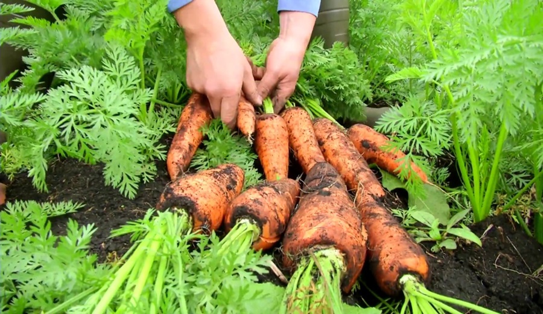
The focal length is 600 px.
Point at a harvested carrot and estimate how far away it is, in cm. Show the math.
Position in the image: (204, 194)
Edges: (157, 209), (244, 179)
Apparent span = sqrt((244 - 157)^2 + (209 - 179)^2) = 92 px
Real span: about 10.5 cm
Depth = focal length * real span / apparent span = 600 * 10.5 / 92 = 68.5 cm
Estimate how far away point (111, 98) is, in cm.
67.7
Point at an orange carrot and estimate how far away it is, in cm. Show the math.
Position in the image: (390, 246)
Edges: (363, 193), (400, 291)
Apparent span = sqrt((400 - 363)^2 + (291 - 193)^2) = 105 px
Real span: about 11.5 cm
Depth = focal length * real span / apparent span = 600 * 11.5 / 105 = 65.7 cm
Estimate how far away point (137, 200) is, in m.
0.71
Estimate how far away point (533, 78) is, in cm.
54.8
